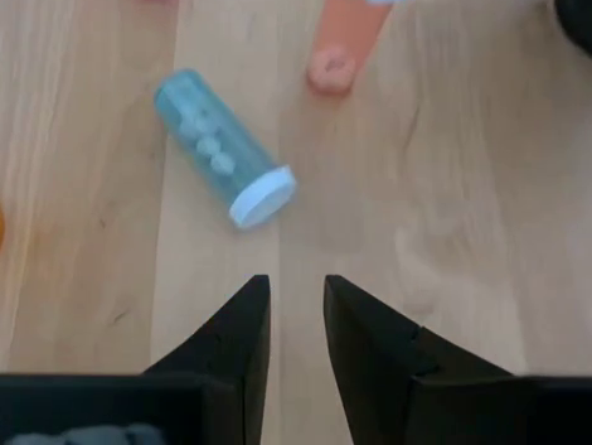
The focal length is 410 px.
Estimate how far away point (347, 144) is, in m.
0.175
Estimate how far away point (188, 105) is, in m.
0.154
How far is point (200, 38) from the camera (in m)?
0.186
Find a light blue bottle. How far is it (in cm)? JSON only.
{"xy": [252, 184], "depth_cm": 13.8}
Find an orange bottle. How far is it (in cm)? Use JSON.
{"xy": [357, 10], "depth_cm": 13.6}
